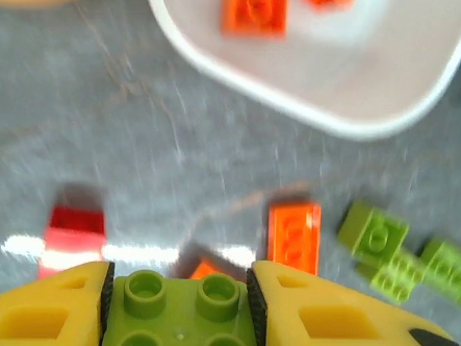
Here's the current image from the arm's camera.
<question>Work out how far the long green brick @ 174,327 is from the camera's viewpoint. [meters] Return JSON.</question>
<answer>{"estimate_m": 0.081}</answer>
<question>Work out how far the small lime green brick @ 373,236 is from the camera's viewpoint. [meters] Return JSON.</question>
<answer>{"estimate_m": 0.266}</answer>
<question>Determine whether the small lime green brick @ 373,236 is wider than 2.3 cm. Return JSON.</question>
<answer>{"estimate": true}</answer>
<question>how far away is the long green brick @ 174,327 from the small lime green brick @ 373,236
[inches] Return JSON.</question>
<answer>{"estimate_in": 9.0}</answer>
